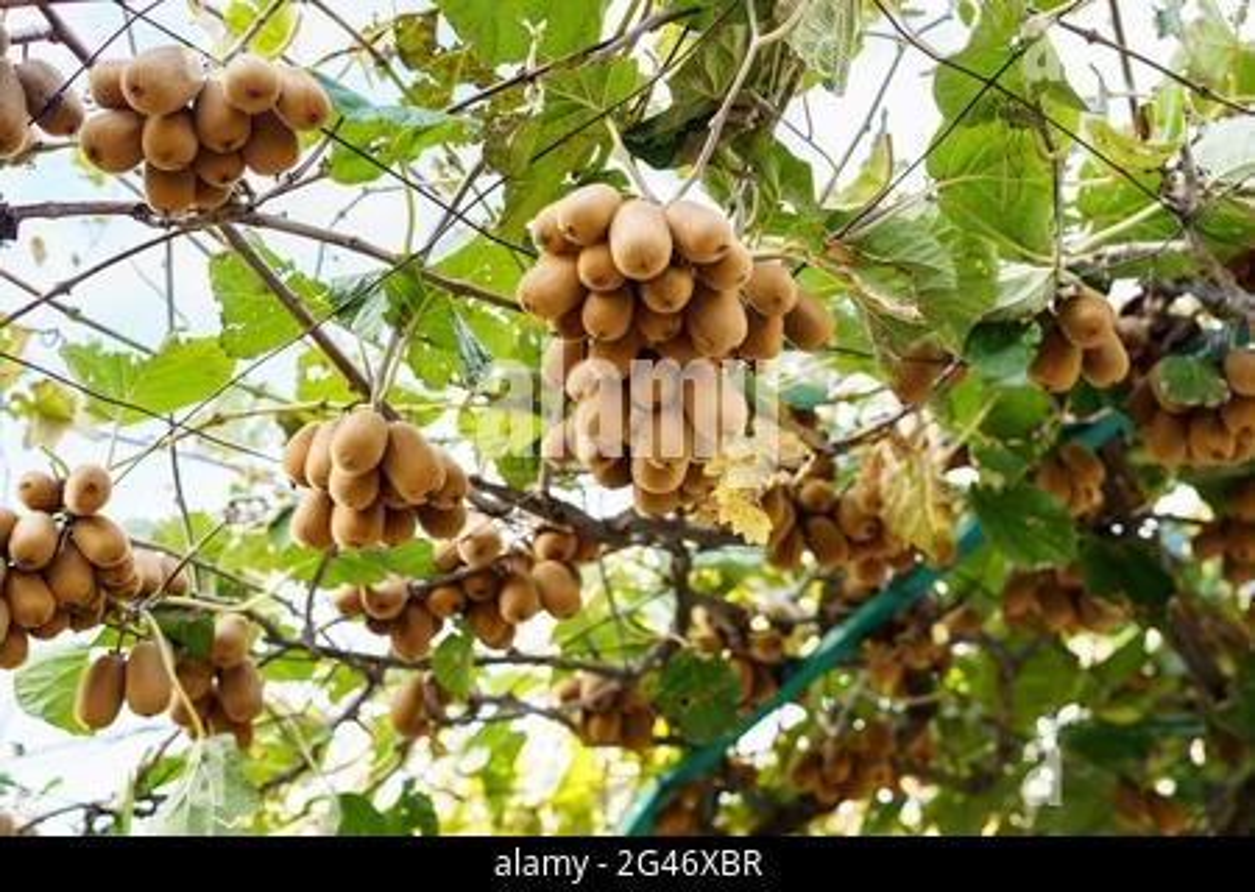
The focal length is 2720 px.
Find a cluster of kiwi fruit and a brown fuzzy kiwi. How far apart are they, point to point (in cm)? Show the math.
Cluster of kiwi fruit: at (656, 321), depth ≈ 194.7 cm
Brown fuzzy kiwi: at (163, 82), depth ≈ 196.7 cm
Difference across the image ≈ 39.7 cm
Depth difference = 196.7 - 194.7 = 2.0 cm
Total distance = √(difference across the image² + depth difference²) = √(39.7² + 2.0²) = 39.8 cm
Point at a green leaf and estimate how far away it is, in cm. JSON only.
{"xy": [207, 793], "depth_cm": 257.4}
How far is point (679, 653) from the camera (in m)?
3.289
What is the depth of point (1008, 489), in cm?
302.4
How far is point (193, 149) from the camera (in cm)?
199.8
